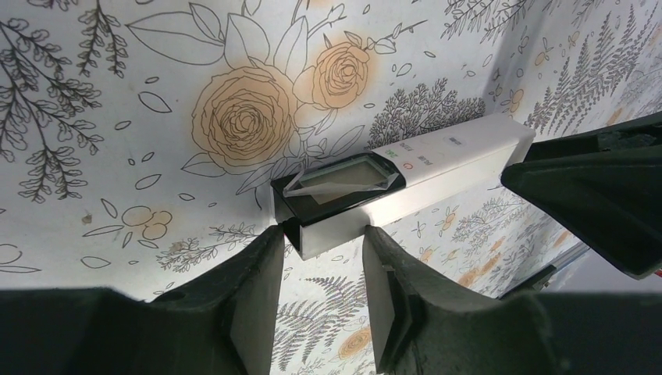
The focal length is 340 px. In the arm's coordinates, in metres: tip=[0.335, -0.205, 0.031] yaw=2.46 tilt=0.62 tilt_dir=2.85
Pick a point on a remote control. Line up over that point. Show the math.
Remote control: at (437, 168)
Where the gripper would land: (327, 233)
Error right in the picture ≈ 0.055 m
Error up in the picture ≈ 0.019 m
Picture right, in the arm's axes = (cos(yaw), sin(yaw)) = (cos(2.46), sin(2.46)) = (-0.777, 0.630)
Picture up, in the arm's axes = (-sin(yaw), cos(yaw)) = (-0.630, -0.777)
Move = error right × picture right + error up × picture up = 0.055 × (-0.777, 0.630) + 0.019 × (-0.630, -0.777) = (-0.055, 0.020) m
Target = tip + move = (0.335, -0.205) + (-0.055, 0.020) = (0.280, -0.185) m
Length of the move = √((-0.055)² + 0.020²) = 0.059 m
Lined up before moving (within 0.02 m)? 0.059 ≥ 0.02, so no
